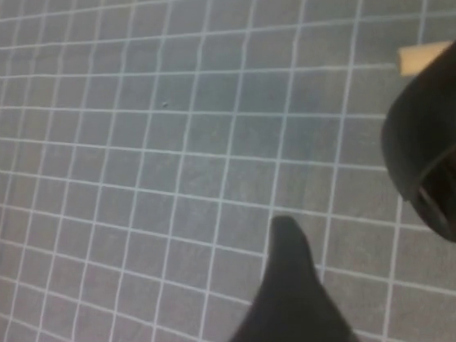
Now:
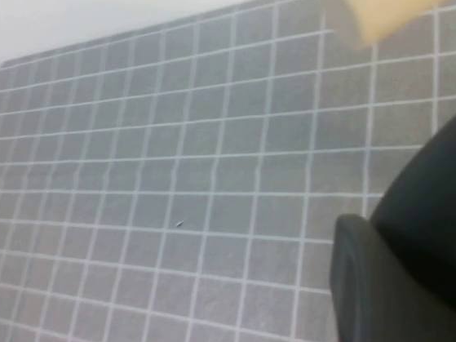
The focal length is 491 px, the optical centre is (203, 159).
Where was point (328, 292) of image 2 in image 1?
[307, 163]
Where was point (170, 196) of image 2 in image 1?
[156, 77]
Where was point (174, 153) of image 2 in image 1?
[160, 32]
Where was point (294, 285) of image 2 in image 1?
[275, 158]
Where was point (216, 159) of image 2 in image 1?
[203, 37]
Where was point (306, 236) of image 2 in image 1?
[289, 111]
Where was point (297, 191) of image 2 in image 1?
[283, 66]
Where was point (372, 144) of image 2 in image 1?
[362, 15]
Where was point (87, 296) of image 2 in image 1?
[77, 178]
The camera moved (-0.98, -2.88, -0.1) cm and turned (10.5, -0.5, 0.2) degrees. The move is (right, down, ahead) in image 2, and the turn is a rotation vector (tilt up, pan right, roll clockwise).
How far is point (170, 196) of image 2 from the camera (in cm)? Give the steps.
Match in image 1: (156, 77)
Lens distortion: small
Without the rotation = (156, 77) rotated by (-10.5, 0.5, -0.2) degrees = (161, 168)
Disparity in y = 168 - 196 = -28 px
Pixels from centre = 168 - 159 = 9 px
Depth = (focal length · move down - pixels from centre · move ahead) / disparity = (491 · (-2.88) - 9 · (-0.1)) / (-28) = (-1414.08 - (-0.9)) / (-28) = -1413.18 / (-28) = 50.5 cm
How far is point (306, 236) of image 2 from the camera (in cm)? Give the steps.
Match in image 1: (289, 111)
Lens distortion: small
Without the rotation = (289, 111) rotated by (-10.5, 0.5, -0.2) degrees = (293, 201)
Disparity in y = 201 - 236 = -35 px
Pixels from centre = 201 - 159 = 42 px
Depth = (focal length · move down - pixels from centre · move ahead) / disparity = (491 · (-2.88) - 42 · (-0.1)) / (-35) = (-1414.08 - (-4.2)) / (-35) = -1409.88 / (-35) = 40.3 cm
